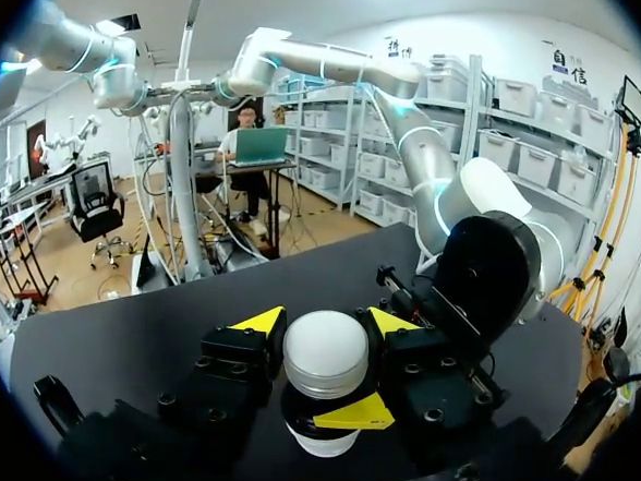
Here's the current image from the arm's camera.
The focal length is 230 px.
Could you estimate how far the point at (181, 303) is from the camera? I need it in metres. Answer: About 0.337 m from the camera.
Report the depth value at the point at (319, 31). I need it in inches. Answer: I'd estimate 100.6 in.
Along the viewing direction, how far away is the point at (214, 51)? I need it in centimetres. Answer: I'd say 317.4 cm.
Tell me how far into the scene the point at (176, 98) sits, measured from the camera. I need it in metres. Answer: Approximately 0.658 m.
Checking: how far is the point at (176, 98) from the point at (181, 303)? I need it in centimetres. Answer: That's roughly 82.1 cm.
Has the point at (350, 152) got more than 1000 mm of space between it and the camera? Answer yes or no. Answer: yes
